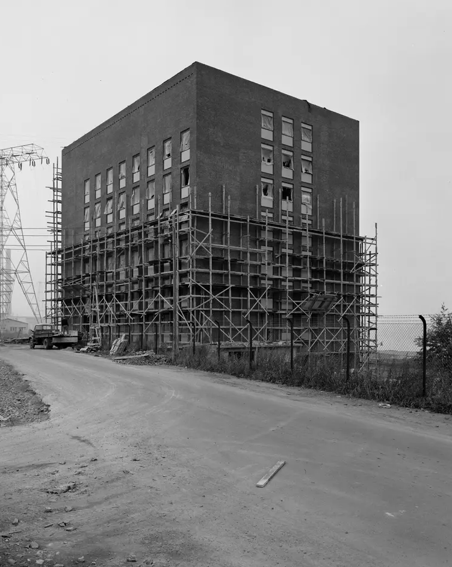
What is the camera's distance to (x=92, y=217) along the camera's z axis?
47.0 m

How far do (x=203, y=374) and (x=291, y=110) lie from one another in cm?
2703

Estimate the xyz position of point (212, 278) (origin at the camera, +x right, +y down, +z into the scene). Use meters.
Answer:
(-0.86, -0.35, 34.28)

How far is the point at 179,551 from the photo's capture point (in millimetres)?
4838

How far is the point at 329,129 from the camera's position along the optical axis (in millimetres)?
43673

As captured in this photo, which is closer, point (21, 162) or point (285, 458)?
point (285, 458)

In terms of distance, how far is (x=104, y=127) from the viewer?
46819 mm

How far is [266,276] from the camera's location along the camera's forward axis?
121ft

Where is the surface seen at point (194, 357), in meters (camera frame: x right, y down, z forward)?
(-1.32, 3.12, 23.50)

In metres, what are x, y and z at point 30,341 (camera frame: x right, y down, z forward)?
(-14.30, 4.27, 40.64)

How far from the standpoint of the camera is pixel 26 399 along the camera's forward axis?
44.5 feet

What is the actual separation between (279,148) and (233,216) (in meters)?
7.74

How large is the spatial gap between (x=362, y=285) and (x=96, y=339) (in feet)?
68.8

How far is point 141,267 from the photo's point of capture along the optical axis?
3823 centimetres

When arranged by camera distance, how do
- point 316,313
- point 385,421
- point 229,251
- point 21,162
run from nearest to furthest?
point 385,421
point 229,251
point 316,313
point 21,162

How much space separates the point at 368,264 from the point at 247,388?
1204 inches

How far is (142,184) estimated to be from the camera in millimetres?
40628

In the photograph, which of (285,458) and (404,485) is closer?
(404,485)

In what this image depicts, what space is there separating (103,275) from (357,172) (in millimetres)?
22528

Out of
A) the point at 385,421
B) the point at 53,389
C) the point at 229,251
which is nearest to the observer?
the point at 385,421

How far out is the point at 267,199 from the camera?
38.8 metres

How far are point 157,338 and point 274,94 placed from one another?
20081mm

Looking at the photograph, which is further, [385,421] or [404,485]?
[385,421]
